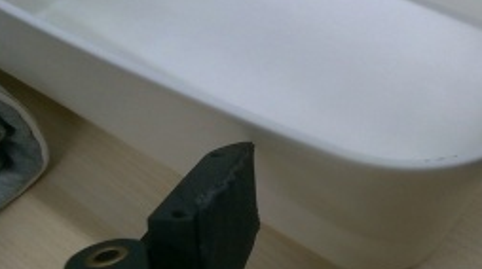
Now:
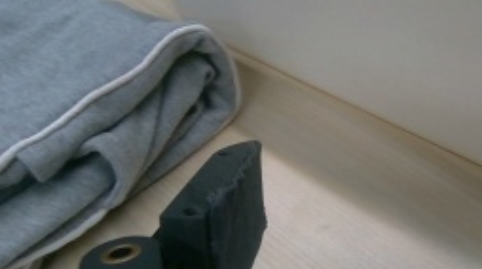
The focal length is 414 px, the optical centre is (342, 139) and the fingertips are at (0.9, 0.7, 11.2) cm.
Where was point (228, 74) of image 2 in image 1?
[24, 130]
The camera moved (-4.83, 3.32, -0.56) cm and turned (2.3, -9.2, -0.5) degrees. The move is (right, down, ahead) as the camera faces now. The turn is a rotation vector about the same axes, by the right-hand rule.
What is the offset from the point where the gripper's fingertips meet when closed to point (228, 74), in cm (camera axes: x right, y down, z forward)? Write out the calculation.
Same point in image 1: (24, 130)
Lens distortion: small
Without the rotation = (24, 130) rotated by (-2.3, 9.2, 0.5) degrees = (119, 144)
Disparity in x = 119 - 228 = -109 px
Pixels from centre = 119 - 342 = -223 px
Depth = (focal length · move right - pixels from centre · move ahead) / disparity = (414 · (-4.83) - (-223) · (-0.56)) / (-109) = (-1999.62 - 124.88) / (-109) = -2124.5 / (-109) = 19.5 cm
Right of the camera = (x - centre x) · depth / focal length = (228 - 342) · 19.5 / 414 = -5.4 cm
Down from the camera = (y - centre y) · depth / focal length = (74 - 139) · 19.5 / 414 = -3.1 cm
Offset = (right, down, depth) - fingertips = (-5.4, -3.1, 19.5) - (0.9, 0.7, 11.2) = (-6.3, -3.8, 8.3) cm
Would the fingertips close on that exact spot? no
